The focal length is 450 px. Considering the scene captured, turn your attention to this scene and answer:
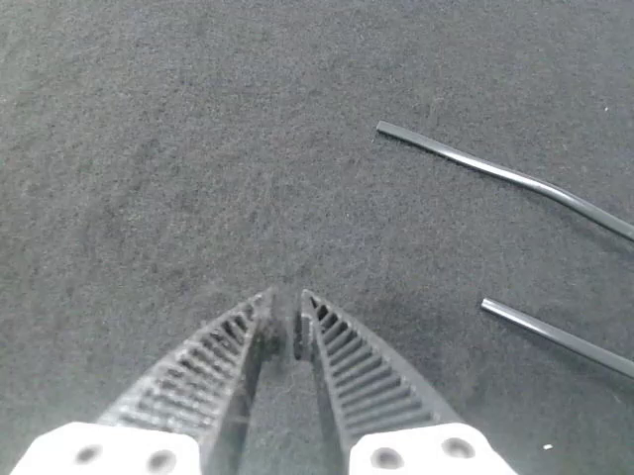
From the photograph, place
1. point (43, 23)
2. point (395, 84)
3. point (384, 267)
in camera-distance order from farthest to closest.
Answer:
1. point (43, 23)
2. point (395, 84)
3. point (384, 267)

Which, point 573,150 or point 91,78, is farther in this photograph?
point 91,78

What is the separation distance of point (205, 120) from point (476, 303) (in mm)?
137

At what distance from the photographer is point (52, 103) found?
0.214 metres

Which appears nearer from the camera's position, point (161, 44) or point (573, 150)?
point (573, 150)

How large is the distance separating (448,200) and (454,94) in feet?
0.170

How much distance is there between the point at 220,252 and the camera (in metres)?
0.177

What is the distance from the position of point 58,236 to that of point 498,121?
0.189 m

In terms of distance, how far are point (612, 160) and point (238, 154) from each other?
151 mm

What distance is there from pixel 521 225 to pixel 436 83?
2.89 inches

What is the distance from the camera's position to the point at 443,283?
0.165 meters

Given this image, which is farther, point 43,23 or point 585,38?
point 43,23

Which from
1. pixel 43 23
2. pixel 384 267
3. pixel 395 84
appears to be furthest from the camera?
pixel 43 23

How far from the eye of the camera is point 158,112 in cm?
20.6

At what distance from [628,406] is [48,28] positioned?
302 millimetres

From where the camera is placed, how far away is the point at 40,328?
0.562ft

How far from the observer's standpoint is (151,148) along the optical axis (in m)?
0.199

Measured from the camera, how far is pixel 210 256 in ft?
0.580

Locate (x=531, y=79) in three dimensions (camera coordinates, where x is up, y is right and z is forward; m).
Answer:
(0.066, 0.096, 0.196)

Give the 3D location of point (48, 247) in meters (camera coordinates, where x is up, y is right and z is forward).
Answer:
(-0.007, -0.107, 0.184)

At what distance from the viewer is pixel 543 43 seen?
203mm

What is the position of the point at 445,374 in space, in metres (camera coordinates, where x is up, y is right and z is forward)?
(-0.049, 0.045, 0.153)

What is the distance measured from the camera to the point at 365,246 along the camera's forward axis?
0.566 feet
